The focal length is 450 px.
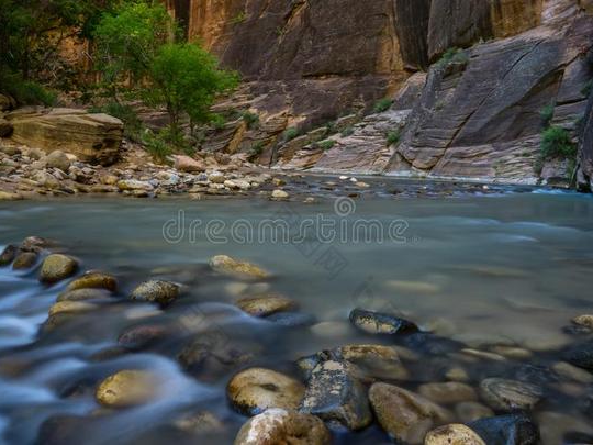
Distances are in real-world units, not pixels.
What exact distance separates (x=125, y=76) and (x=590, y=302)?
1768 cm

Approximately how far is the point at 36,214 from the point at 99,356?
409cm

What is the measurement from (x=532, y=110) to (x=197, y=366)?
1440 centimetres

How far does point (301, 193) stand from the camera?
8758 mm

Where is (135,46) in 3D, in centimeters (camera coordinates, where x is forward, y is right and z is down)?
(1605, -574, -627)

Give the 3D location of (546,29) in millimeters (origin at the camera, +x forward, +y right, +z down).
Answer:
(14715, 8151, -6306)

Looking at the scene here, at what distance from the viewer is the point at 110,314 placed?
2.03 m

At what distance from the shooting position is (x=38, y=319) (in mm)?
2058

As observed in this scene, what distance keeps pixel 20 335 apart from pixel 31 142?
911 cm

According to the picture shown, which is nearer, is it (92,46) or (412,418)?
(412,418)

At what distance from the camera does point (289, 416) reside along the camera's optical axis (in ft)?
3.79

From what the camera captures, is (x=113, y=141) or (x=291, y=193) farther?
(x=113, y=141)

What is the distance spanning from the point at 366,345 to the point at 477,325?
597 millimetres

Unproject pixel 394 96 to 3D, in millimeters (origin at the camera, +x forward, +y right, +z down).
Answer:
(24044, 5245, -6738)

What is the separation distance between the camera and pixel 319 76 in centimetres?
2761

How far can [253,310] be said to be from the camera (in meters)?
2.12

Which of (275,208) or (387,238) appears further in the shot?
(275,208)

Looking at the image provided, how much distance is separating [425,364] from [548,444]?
48cm

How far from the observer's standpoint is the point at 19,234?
397cm

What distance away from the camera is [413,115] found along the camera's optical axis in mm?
18152

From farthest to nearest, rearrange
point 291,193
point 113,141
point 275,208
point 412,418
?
1. point 113,141
2. point 291,193
3. point 275,208
4. point 412,418

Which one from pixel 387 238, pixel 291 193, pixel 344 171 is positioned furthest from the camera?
pixel 344 171

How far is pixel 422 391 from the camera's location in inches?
56.2
